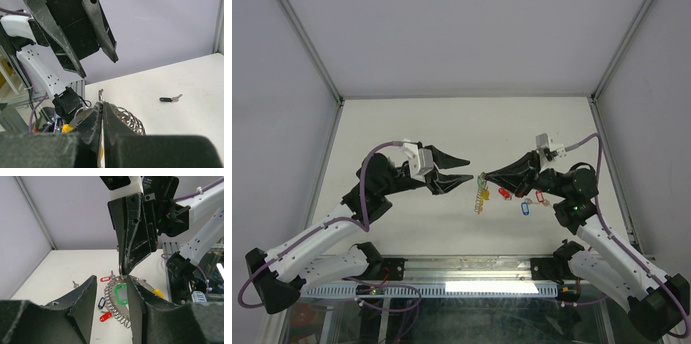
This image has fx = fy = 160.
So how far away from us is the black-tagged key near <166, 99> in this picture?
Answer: 619 millimeters
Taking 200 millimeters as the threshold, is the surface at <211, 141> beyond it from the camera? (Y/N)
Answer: Y
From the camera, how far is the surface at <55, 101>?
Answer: 516 millimeters
